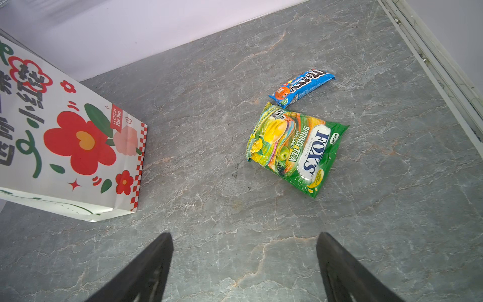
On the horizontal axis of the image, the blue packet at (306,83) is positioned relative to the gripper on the right.
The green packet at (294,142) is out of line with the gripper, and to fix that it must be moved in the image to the left.
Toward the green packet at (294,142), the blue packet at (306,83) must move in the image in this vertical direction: down.
